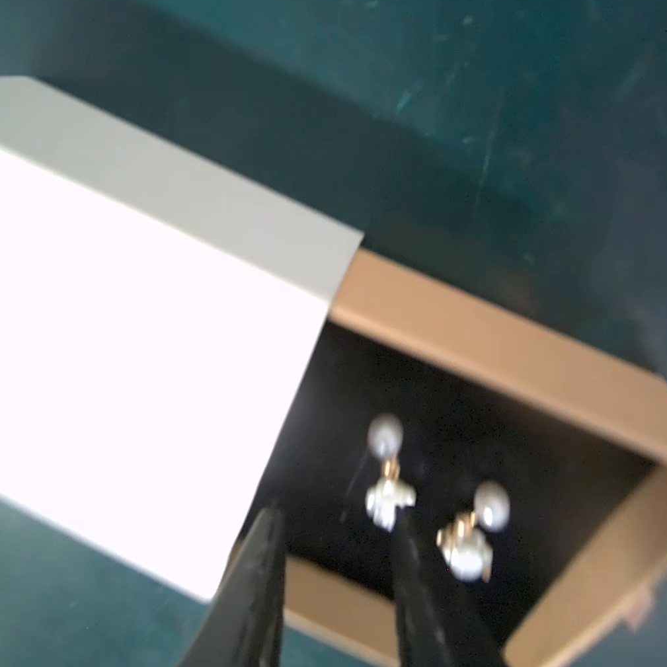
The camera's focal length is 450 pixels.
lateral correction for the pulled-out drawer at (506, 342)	right
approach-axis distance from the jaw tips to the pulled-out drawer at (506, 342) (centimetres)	2
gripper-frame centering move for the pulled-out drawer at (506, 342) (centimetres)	right by 4 / up by 4
